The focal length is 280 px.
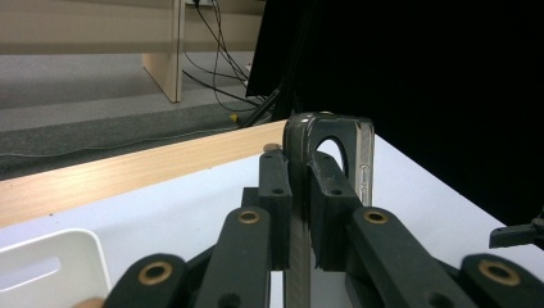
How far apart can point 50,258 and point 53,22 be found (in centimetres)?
145.7

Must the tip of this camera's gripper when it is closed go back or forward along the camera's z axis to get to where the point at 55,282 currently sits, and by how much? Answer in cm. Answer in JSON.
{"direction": "forward", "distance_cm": 9.1}

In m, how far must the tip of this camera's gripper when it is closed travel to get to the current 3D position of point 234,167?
0.342

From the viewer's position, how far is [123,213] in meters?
0.337

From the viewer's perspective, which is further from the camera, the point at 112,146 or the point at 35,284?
the point at 112,146

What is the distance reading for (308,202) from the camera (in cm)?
10.0

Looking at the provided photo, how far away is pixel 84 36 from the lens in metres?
1.317

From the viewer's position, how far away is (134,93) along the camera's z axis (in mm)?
1769

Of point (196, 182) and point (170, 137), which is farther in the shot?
point (170, 137)

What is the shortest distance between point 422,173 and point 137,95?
5.614ft

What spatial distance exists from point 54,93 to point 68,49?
17.29 inches

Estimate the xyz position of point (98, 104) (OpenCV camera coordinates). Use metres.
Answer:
(-1.006, -0.288, 1.601)

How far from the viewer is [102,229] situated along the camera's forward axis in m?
0.315

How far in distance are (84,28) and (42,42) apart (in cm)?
18.3

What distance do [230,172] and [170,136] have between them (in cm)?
119.3

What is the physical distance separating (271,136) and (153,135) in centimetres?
111.8

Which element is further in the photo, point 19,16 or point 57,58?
point 57,58

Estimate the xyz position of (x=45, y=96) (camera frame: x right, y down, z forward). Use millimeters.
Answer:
(-1285, -326, 1567)

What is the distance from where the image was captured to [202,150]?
1.618 feet

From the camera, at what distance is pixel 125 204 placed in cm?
34.8

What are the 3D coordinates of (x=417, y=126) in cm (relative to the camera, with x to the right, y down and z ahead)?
(57.2, -11.0, 108.8)

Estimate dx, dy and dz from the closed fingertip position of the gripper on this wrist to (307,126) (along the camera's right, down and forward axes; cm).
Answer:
(0.4, -1.8, -0.3)

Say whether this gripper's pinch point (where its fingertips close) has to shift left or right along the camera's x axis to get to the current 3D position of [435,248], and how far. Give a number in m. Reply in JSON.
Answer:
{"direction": "right", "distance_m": 0.232}

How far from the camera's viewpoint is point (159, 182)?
38.8 centimetres

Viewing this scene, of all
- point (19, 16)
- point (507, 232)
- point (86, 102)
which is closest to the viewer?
point (507, 232)

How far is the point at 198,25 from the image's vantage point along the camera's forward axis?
1527mm

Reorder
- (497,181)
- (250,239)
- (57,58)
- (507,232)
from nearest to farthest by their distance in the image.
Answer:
(250,239) → (507,232) → (497,181) → (57,58)
